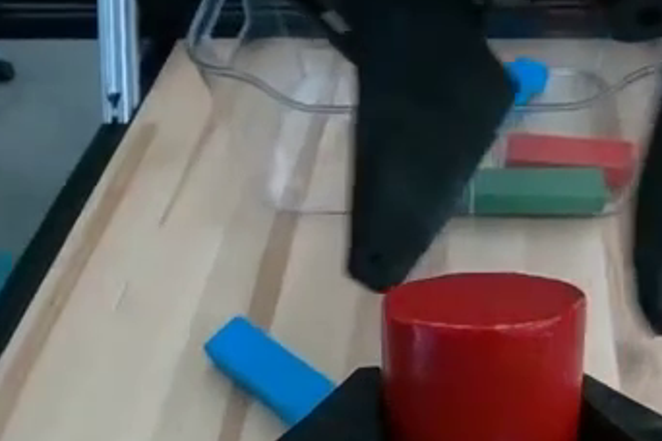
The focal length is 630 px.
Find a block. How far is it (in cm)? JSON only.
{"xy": [279, 380], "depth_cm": 29.4}
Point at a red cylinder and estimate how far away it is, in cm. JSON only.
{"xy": [481, 327], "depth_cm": 7.7}
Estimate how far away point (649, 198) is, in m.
0.083
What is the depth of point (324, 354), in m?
0.319
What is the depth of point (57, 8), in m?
0.517
